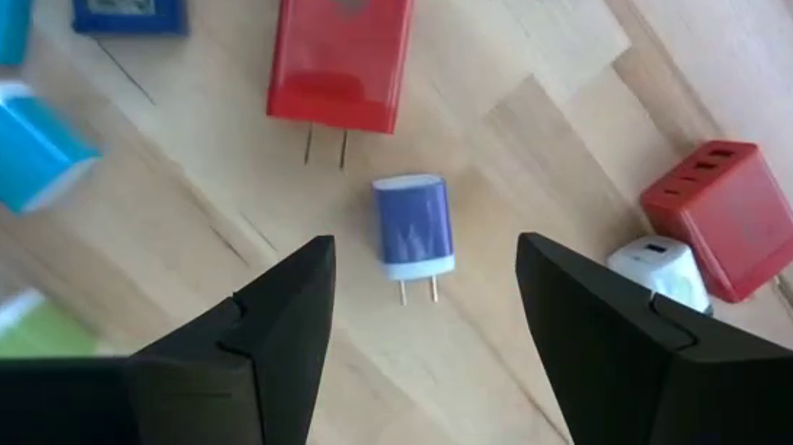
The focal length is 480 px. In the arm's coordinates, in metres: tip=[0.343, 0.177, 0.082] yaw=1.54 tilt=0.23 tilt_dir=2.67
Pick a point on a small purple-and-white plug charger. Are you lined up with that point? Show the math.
Small purple-and-white plug charger: pixel (412, 230)
Going straight down, the gripper lands at: (404, 204)
Offset right in the image ≈ 0.002 m
Offset up in the image ≈ -0.009 m
Image right, in the arm's axes = (cos(yaw), sin(yaw)) = (cos(1.54), sin(1.54)) = (0.031, 1.000)
Image up, in the arm's axes = (-sin(yaw), cos(yaw)) = (-1.000, 0.031)
Move = offset right × image right + offset up × image up = 0.002 × (0.031, 1.000) + (-0.009) × (-1.000, 0.031) = (0.009, 0.002) m
Target = tip + move = (0.343, 0.177) + (0.009, 0.002) = (0.352, 0.179) m
Distance to move = √(0.009² + 0.002²) = 0.009 m
Lined up (within 0.02 m)? 0.009 < 0.02, so yes
